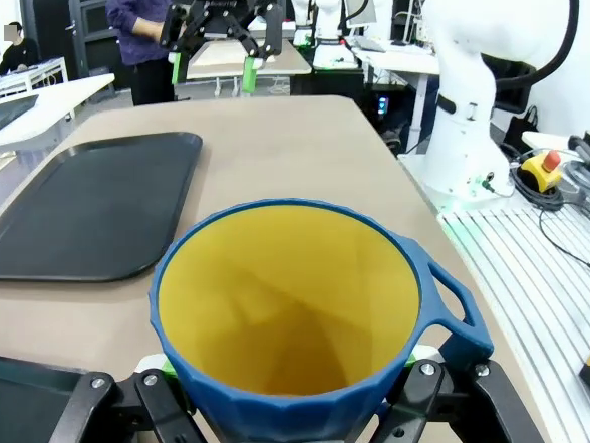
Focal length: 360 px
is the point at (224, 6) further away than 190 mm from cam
yes
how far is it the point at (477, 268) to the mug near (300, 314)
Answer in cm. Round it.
48 cm
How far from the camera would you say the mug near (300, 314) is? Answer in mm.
149 mm
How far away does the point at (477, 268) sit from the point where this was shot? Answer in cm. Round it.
53 cm
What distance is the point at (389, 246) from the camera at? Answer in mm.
116 mm
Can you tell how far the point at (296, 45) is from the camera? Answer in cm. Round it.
220 cm
